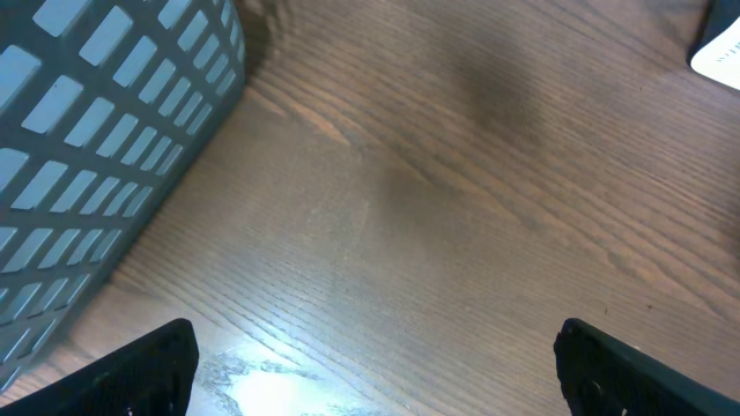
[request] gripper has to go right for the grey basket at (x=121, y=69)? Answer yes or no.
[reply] No
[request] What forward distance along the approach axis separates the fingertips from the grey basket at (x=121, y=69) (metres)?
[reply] 0.117
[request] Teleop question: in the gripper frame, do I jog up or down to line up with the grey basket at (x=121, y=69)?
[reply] up
